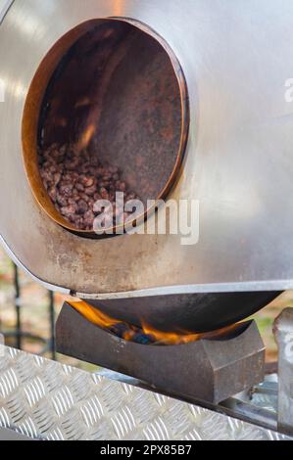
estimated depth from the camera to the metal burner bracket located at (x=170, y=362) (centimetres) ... 143.5
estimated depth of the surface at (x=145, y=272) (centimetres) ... 131.8
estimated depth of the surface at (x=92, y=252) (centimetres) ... 138.4
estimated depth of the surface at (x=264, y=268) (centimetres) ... 121.5
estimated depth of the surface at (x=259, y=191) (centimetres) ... 121.6
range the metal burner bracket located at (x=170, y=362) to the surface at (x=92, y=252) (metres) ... 0.205
